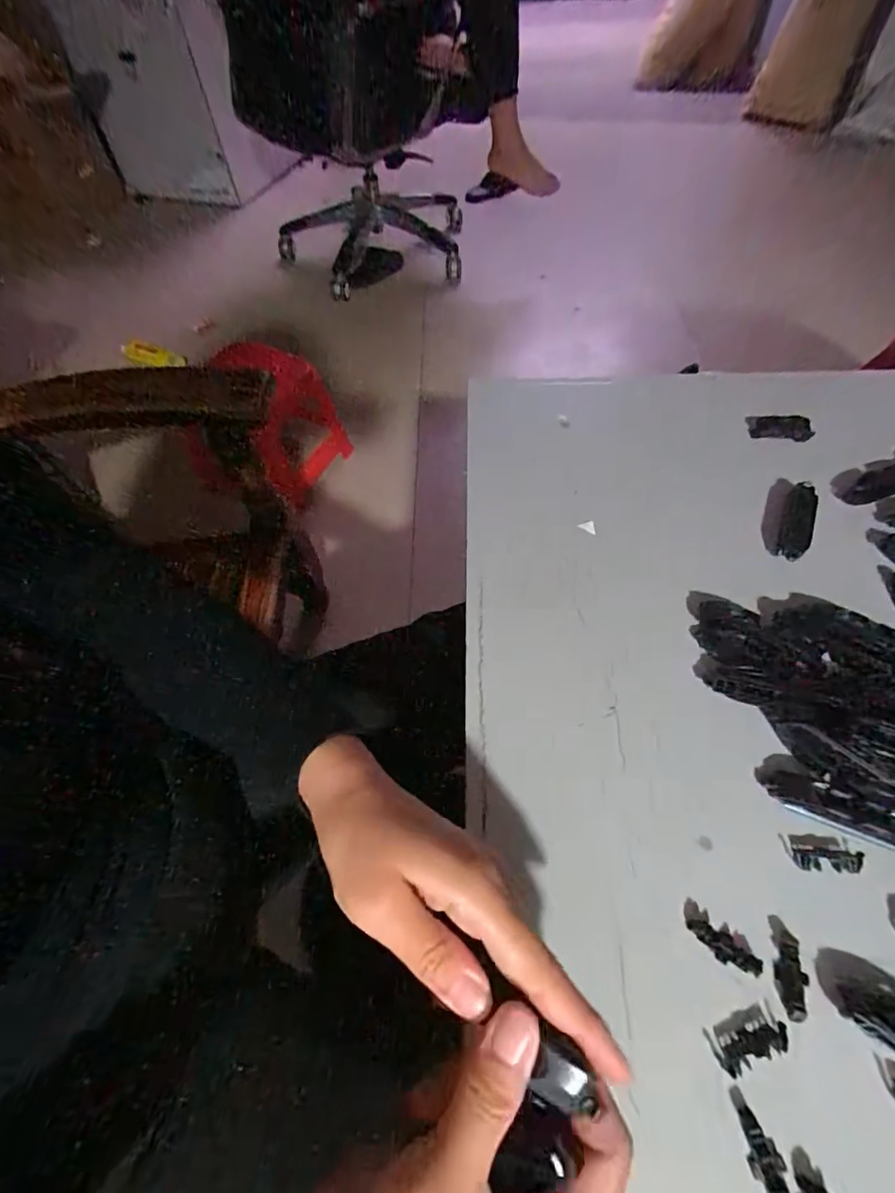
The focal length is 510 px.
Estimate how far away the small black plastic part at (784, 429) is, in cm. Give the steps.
Opposite edges: (747, 430), (813, 430)
True size ≈ 5.9 cm
Apparent size = 813 - 747 = 66 px
Depth = focal length · true size / apparent size = 510 · 5.9 / 66 = 45.6 cm
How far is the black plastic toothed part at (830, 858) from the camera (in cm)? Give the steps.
Opposite edges: (791, 858), (863, 863)
True size ≈ 3.9 cm
Apparent size = √((863 - 791)² + (863 - 858)²) = 72 px
Depth = focal length · true size / apparent size = 510 · 3.9 / 72 = 27.6 cm
